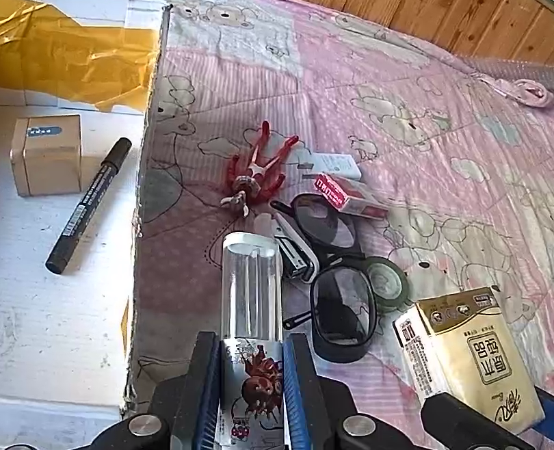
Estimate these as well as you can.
Which one's nearer, the point at x=50, y=195 or the point at x=174, y=146?
A: the point at x=174, y=146 B: the point at x=50, y=195
Answer: B: the point at x=50, y=195
Range to the point at x=410, y=152?
A: 476 millimeters B: 311 millimeters
Answer: A: 476 millimeters
What is the depth value of the point at x=482, y=125?
A: 605 millimeters B: 1017 millimeters
Answer: A: 605 millimeters
Along the viewing direction, how far away is the point at x=455, y=202?
A: 445 millimeters B: 975 millimeters
Answer: A: 445 millimeters
Work out which of the point at x=149, y=448 and the point at x=20, y=54 is closer to the camera.
A: the point at x=149, y=448 B: the point at x=20, y=54
Answer: A: the point at x=149, y=448
How far off is the point at x=149, y=448 from the point at x=174, y=146?
A: 323 millimeters B: 580 millimeters
Answer: A: 323 millimeters
Let me check the distance from the point at x=410, y=152 to the point at x=50, y=195.
A: 544 millimeters B: 386 millimeters
Answer: B: 386 millimeters
